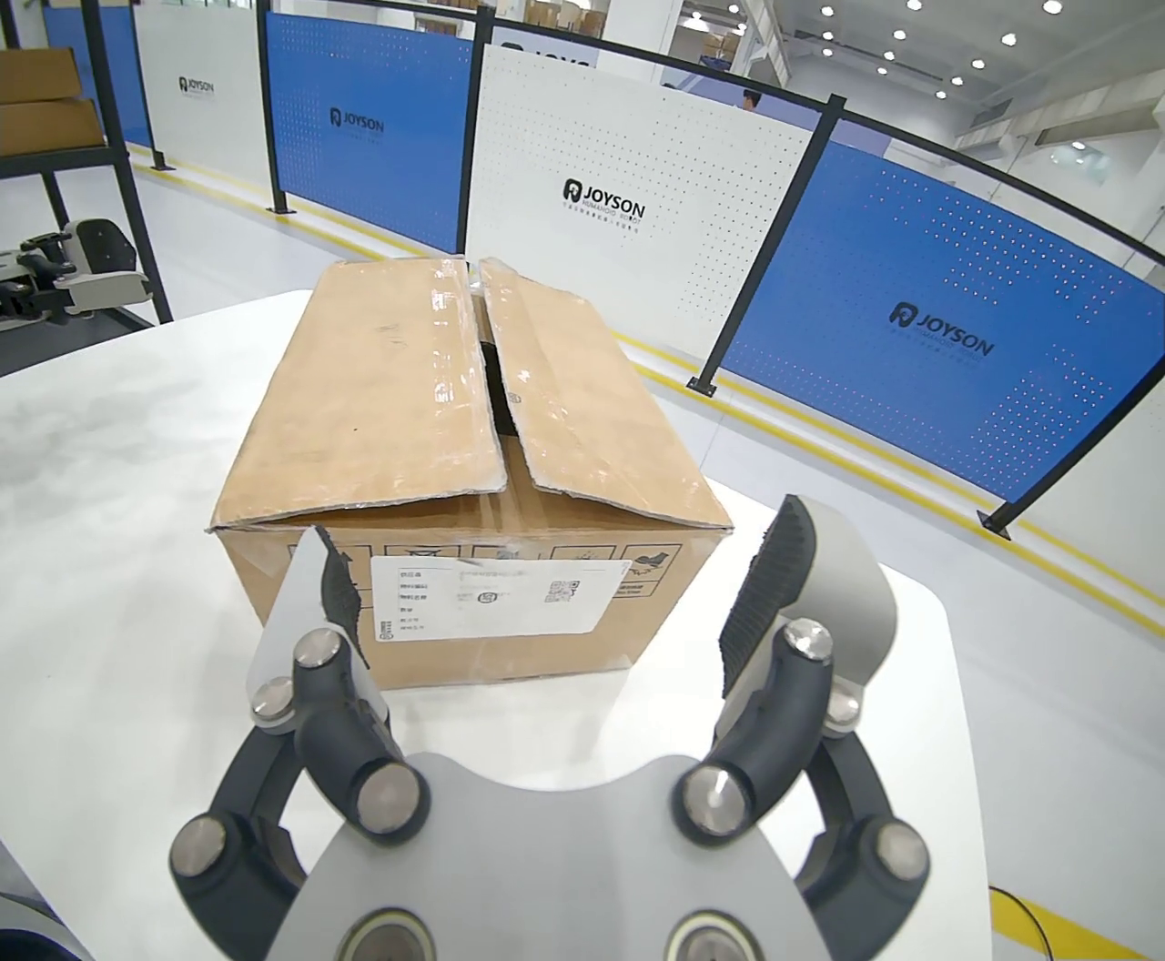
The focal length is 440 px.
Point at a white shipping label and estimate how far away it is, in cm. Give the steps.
Pixel: (422, 599)
Edges: (372, 598), (611, 598)
Size in pixels = 611 - 372 = 239 px
True size ~ 13.4 cm
Distance from the camera = focal length * true size / size in pixels = 440 * 13.4 / 239 = 24.7 cm
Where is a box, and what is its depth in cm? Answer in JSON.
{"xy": [398, 431], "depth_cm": 22.5}
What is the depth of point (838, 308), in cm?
178.4
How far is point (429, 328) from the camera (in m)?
0.310
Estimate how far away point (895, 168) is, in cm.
146.3
